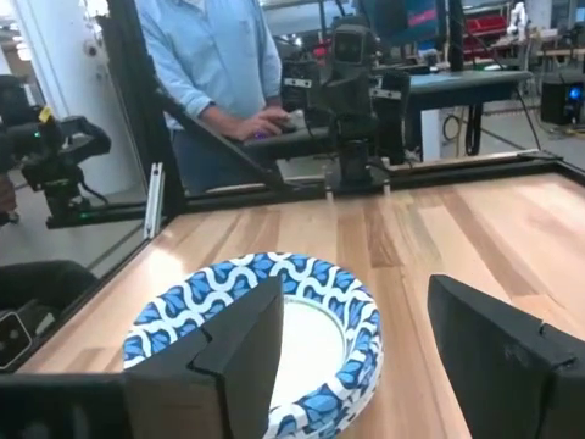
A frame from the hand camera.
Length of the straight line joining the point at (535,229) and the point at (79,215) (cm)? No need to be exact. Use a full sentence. The point at (79,215) lies at a distance from the point at (535,229) of about 82cm.
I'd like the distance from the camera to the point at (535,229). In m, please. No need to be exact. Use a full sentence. The point at (535,229) is at a depth of 0.50m.
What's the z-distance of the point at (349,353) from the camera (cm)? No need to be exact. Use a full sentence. In camera coordinates, the point at (349,353) has a depth of 29cm.
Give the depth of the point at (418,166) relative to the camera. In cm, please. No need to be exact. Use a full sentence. From the viewpoint of this photo, the point at (418,166) is 81cm away.
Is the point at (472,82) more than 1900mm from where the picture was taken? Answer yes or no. no
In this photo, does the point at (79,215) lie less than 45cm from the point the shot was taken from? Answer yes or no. no
